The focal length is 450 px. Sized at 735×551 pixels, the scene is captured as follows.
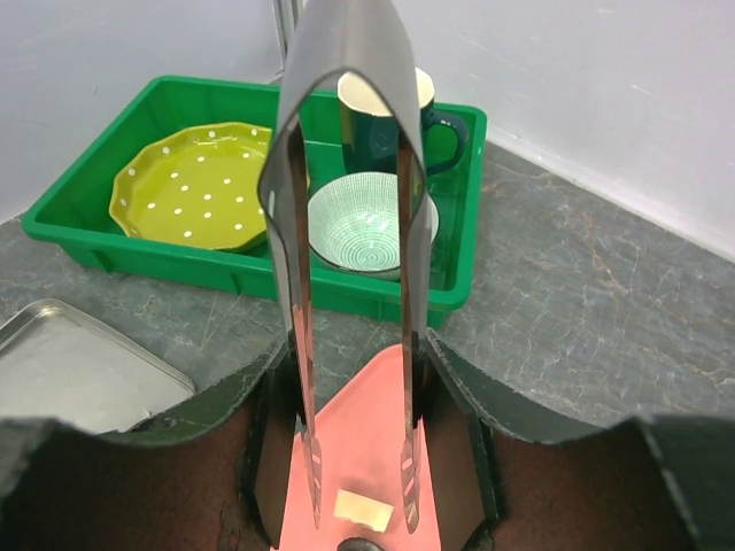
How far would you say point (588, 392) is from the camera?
337mm

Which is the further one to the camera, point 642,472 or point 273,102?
point 273,102

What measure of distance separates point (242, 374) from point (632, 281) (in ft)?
1.30

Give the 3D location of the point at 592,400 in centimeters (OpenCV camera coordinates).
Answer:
(16.9, 9.3, 33.3)

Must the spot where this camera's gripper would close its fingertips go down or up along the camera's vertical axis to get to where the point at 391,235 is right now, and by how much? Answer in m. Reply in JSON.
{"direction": "up", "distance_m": 0.056}

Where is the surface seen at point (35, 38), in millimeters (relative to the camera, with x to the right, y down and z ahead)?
(-337, -243, 453)

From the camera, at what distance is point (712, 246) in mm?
429

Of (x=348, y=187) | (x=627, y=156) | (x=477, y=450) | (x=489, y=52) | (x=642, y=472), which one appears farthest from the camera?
(x=489, y=52)

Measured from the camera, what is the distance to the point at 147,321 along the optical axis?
0.38 m

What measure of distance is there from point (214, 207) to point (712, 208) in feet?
1.58

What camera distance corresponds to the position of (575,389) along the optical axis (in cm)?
33.8

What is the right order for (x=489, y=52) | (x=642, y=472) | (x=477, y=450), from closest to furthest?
(x=642, y=472) < (x=477, y=450) < (x=489, y=52)

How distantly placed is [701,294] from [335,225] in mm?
326

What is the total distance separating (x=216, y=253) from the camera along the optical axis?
0.34 m

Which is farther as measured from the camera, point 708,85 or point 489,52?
point 489,52

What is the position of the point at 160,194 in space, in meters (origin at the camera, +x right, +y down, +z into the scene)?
(-0.210, -0.084, 0.457)

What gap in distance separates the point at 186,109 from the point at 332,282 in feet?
1.08

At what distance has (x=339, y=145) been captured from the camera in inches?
20.24

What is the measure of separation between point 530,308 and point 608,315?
0.07 metres

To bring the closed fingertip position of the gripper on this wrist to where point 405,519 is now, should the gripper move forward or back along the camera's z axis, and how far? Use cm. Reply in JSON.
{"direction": "forward", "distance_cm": 13.0}

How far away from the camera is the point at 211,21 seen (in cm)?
57.9

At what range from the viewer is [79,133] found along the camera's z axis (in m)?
0.53

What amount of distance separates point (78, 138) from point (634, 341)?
0.63m

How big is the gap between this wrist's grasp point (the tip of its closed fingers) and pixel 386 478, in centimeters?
18.9

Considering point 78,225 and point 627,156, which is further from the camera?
point 627,156

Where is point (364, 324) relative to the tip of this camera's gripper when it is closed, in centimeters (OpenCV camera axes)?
(0.1, 1.9, 22.7)

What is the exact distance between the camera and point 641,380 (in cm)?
34.1
